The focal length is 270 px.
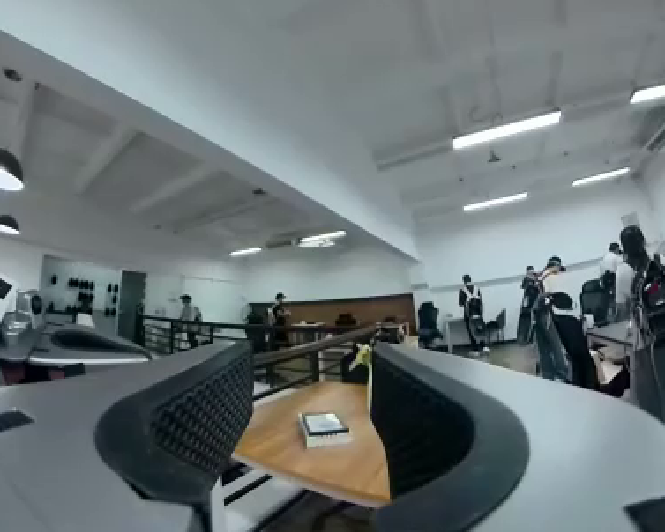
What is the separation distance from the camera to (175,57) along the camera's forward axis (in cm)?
105.1

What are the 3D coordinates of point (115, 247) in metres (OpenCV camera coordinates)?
(-5.333, -0.244, 5.479)

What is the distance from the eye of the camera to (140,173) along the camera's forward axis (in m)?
4.136

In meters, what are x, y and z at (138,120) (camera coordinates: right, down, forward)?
(-0.996, -0.703, 1.030)

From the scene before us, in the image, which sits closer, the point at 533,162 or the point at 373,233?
the point at 373,233

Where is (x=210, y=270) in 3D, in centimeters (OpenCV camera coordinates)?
(-329.2, 19.8, 692.1)

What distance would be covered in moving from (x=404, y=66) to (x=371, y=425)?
329.4 cm

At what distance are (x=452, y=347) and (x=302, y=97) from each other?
20.394 feet

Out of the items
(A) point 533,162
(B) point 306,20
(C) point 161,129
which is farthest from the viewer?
(A) point 533,162

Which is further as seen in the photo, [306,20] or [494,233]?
[494,233]

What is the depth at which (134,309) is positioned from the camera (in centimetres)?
615.2

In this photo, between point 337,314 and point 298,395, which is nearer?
point 298,395

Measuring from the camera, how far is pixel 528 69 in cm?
235.7

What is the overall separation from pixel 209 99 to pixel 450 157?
13.779 ft

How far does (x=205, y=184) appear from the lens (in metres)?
4.708

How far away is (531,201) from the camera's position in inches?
206.92

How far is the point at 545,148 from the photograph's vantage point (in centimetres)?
390.0

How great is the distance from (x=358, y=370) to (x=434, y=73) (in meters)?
3.237

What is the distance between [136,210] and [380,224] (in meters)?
5.963

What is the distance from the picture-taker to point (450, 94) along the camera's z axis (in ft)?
9.430

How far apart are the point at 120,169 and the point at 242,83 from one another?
4150 millimetres

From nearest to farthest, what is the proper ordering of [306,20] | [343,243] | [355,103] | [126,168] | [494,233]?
[306,20]
[355,103]
[126,168]
[494,233]
[343,243]

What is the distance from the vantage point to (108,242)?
532.5 cm
